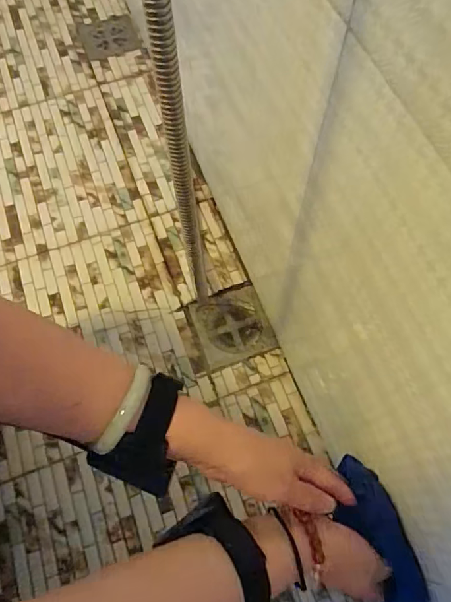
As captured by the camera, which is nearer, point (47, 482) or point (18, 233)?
point (47, 482)

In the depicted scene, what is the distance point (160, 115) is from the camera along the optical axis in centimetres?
80.3

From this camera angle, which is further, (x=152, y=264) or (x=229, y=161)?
(x=229, y=161)

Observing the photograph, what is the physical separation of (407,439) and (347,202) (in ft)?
0.584

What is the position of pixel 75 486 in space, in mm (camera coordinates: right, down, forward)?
(-178, 220, 556)

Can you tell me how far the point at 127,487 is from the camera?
55.4 centimetres

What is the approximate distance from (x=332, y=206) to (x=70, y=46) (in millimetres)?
761

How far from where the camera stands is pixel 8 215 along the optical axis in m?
0.715

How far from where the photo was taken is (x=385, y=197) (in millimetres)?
261

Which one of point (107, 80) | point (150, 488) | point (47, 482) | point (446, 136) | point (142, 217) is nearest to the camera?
point (446, 136)

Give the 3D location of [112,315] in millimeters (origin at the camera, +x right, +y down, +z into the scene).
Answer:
(-157, 20, 652)

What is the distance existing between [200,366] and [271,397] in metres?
0.101

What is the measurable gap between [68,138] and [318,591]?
29.12 inches

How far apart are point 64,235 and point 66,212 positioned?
0.040 metres

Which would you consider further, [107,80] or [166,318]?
[107,80]

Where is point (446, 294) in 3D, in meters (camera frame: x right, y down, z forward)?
(0.112, -0.003, 0.238)

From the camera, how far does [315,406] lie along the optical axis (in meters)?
0.599

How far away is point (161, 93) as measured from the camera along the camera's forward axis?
81.9 cm

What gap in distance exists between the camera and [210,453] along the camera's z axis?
0.333 meters

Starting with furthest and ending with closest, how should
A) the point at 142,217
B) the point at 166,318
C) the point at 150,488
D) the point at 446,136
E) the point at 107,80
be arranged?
the point at 107,80
the point at 142,217
the point at 166,318
the point at 150,488
the point at 446,136

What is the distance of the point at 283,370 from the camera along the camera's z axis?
2.039 feet

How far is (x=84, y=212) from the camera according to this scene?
0.720 meters
